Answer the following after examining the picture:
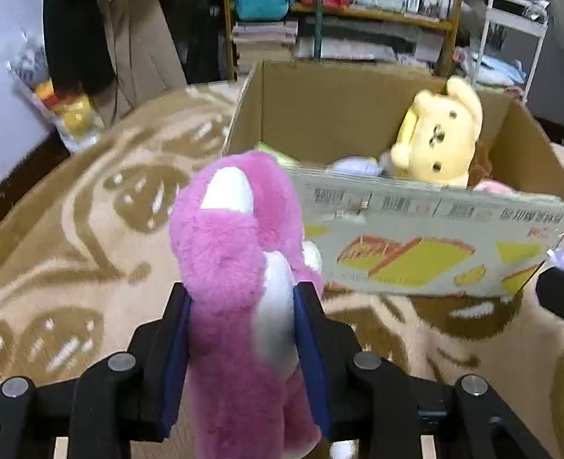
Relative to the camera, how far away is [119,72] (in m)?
0.92

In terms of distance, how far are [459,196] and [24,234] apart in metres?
0.44

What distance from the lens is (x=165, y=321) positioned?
0.09m

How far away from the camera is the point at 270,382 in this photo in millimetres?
102

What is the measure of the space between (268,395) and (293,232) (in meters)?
0.05

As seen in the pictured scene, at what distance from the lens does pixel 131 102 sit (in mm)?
1009

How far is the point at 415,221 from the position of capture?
202 millimetres

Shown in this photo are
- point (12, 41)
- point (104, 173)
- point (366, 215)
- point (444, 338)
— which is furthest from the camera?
point (12, 41)

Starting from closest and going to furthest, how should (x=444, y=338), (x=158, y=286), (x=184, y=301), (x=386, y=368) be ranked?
1. (x=386, y=368)
2. (x=184, y=301)
3. (x=444, y=338)
4. (x=158, y=286)

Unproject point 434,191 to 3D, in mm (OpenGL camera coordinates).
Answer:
(82, 19, -182)

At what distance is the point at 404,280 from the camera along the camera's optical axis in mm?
251

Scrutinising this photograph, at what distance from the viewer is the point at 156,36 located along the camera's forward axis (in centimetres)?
88.9

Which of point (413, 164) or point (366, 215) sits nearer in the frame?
point (366, 215)

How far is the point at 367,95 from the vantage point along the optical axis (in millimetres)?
294

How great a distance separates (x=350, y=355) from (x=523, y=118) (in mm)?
295

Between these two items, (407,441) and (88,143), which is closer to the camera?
(407,441)

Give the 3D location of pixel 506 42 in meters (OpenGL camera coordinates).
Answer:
(0.780, 0.598, -0.927)

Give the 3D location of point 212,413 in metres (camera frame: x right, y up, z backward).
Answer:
(-0.020, -0.056, -0.098)

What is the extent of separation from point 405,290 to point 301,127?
0.17m

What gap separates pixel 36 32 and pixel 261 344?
1.16 m

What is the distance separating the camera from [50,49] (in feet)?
2.42

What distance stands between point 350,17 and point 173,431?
1.10 m

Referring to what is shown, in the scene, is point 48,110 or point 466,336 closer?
point 466,336
